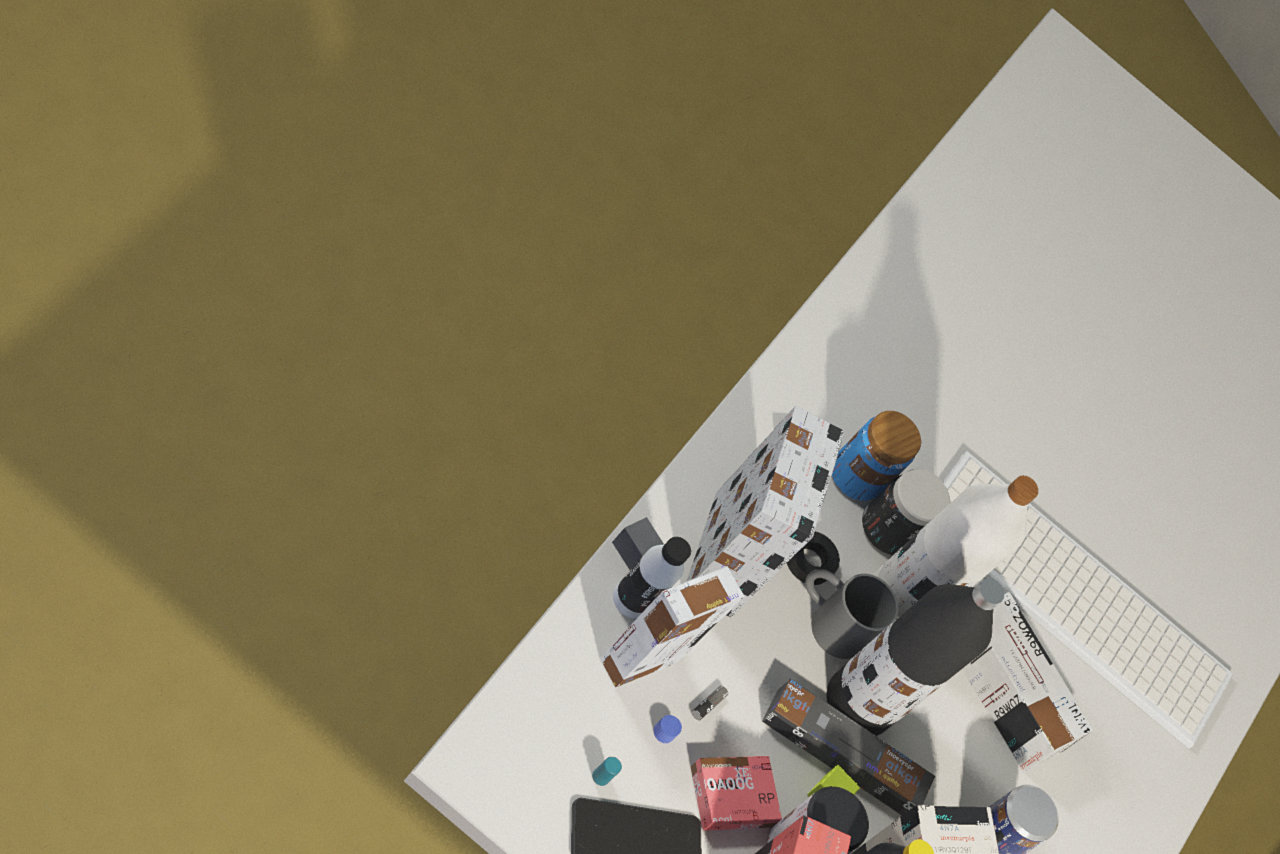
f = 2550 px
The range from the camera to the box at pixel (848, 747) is 2.9 m.
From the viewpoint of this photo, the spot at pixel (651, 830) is 2.8 m away.
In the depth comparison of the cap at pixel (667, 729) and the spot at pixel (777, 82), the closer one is the cap at pixel (667, 729).
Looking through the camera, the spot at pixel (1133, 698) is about 3.1 m away.
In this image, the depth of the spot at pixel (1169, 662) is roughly 3.1 m.
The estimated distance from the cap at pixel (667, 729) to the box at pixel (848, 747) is 0.2 m.
